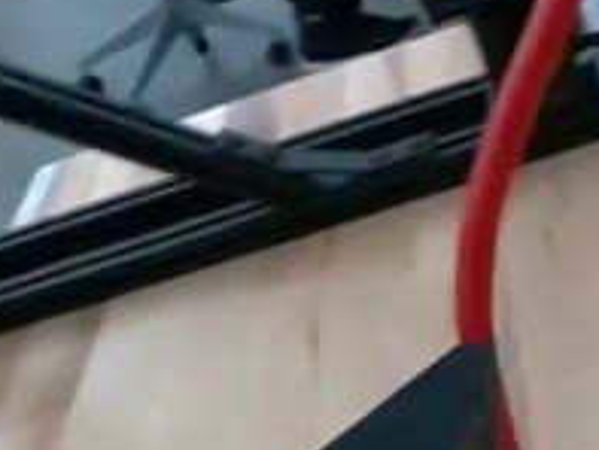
Operator: Find the depth of the spot at pixel (515, 202).
Robot: 482mm
Operator: Please compare the spot at pixel (34, 120) and the spot at pixel (551, 293) and say which is nearer to the camera.
Robot: the spot at pixel (551, 293)
Operator: Report the depth value at the spot at pixel (62, 95).
Robot: 508mm
Operator: Range to the spot at pixel (28, 110)?
Robot: 508mm
Operator: What's the distance to the spot at pixel (117, 342) from the camera position?
Robot: 538mm
Operator: Estimate the real-world distance between the spot at pixel (515, 202) and the spot at pixel (28, 110).
Robot: 233mm
Operator: The spot at pixel (196, 150) — depth?
Robot: 519mm
